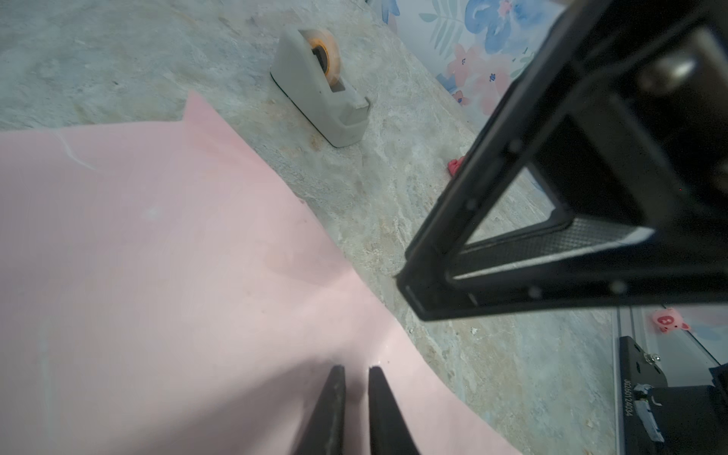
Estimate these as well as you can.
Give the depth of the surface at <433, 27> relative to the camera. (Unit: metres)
~0.533 m
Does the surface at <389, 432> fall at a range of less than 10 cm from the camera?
Yes
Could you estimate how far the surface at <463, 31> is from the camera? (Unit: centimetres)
~50.6 cm
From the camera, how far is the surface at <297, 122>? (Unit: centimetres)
~26.4 cm
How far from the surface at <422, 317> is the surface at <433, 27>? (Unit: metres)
~0.639 m
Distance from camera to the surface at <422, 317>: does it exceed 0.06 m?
Yes
